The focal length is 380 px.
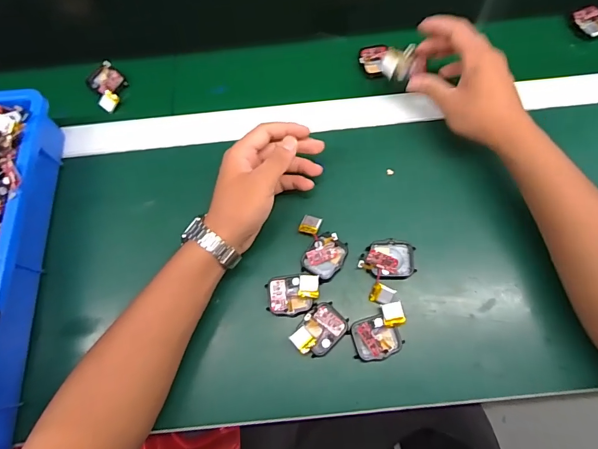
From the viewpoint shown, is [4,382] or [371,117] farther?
[371,117]

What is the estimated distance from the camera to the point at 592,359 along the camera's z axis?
327 mm

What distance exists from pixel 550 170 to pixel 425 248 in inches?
5.11

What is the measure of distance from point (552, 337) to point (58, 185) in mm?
535

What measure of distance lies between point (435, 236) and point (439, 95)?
144 millimetres

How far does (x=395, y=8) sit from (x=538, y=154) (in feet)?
3.326

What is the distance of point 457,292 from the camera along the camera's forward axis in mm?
368

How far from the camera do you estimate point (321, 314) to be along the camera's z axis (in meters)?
0.362

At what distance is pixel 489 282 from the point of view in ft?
1.213

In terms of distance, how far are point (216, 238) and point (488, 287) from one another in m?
0.268

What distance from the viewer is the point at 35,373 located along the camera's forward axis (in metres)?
0.382

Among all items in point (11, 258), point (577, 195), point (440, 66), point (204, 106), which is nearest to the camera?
point (577, 195)

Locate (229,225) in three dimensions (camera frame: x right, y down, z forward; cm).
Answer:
(-6.0, 0.1, 33.5)

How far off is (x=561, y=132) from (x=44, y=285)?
1.934 feet

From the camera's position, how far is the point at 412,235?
0.387 m

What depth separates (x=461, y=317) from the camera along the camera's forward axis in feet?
1.186

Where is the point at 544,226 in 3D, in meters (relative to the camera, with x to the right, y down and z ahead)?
(0.232, 0.002, 0.348)

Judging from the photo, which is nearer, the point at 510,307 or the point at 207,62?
the point at 510,307

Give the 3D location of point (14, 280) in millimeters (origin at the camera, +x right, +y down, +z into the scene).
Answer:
(-258, 51, 356)

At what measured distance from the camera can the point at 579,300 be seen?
330 millimetres

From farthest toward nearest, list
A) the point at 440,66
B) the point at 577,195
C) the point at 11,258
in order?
the point at 440,66, the point at 11,258, the point at 577,195

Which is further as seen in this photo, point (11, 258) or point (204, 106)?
point (204, 106)

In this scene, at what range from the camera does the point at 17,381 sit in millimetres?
362
